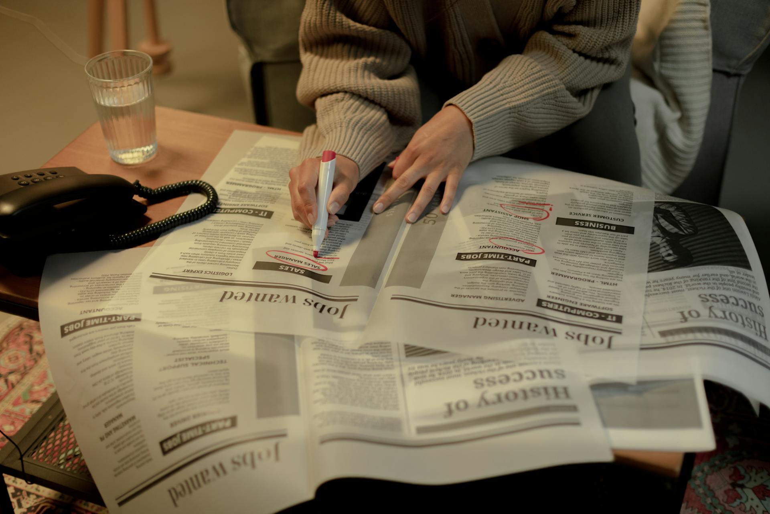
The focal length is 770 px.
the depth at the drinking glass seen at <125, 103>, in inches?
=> Maybe 35.8in.
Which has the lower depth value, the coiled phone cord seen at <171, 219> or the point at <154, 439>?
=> I'd say the point at <154, 439>.
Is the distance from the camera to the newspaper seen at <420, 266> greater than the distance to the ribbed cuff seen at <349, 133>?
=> Nope.
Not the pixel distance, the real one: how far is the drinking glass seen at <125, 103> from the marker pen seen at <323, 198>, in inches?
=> The distance is about 10.7in.
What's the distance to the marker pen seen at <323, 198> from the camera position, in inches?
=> Close to 33.7in.
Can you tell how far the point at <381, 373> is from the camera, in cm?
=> Approximately 70.9cm.
